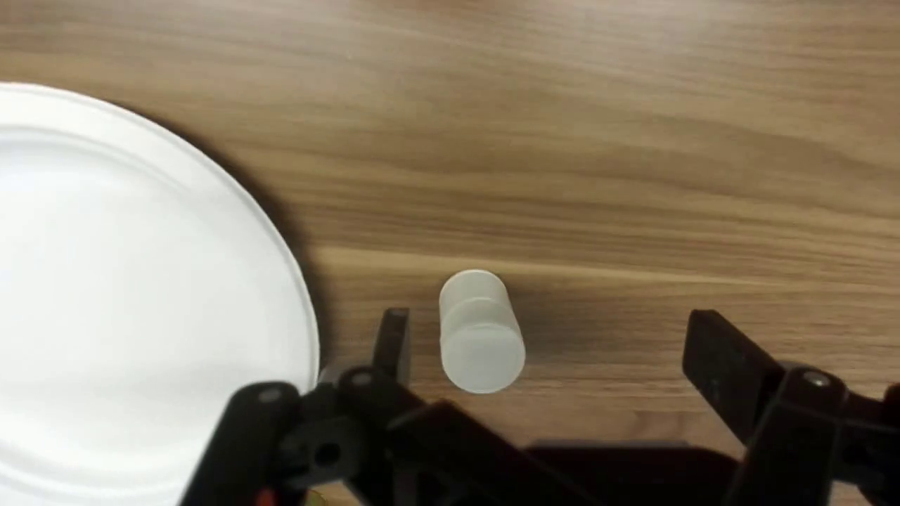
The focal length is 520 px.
Input: If the gripper is at the image centre, which way, right or left, must it move in the image to get away from the plate seen at (x=140, y=282)?
a: right
b: left
Output: a
Input: Where should a robot be, left or right of the plate seen at (x=140, y=282), to push it away from the side edge of the picture it's nearest?
a: left
b: right
Output: a
